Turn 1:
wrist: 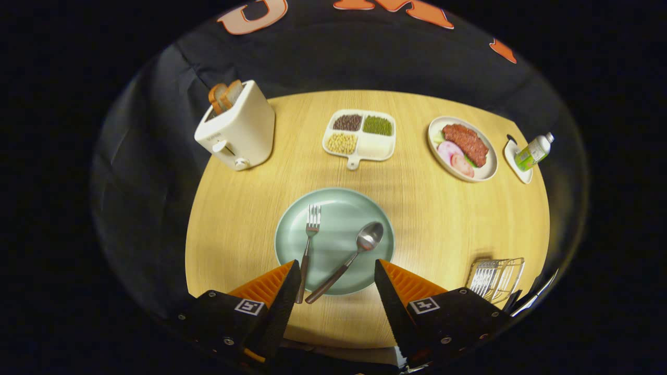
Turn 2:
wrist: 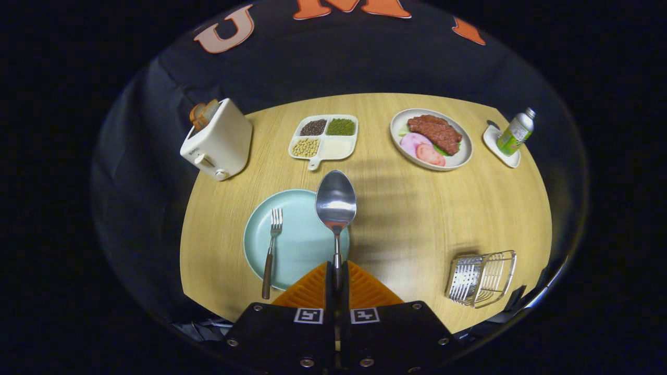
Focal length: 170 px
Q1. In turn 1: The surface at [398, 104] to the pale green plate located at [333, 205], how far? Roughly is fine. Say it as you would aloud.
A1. sixteen inches

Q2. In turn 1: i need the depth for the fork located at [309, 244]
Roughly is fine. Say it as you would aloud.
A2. eleven inches

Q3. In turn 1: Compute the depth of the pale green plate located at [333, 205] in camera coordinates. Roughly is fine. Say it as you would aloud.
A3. thirteen inches

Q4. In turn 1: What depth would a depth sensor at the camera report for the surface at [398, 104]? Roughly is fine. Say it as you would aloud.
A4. seventeen inches

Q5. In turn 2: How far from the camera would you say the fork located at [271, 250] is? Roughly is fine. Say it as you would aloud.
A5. eleven inches

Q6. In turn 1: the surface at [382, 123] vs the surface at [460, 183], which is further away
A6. the surface at [382, 123]

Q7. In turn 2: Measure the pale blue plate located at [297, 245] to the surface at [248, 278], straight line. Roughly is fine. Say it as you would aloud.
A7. six inches

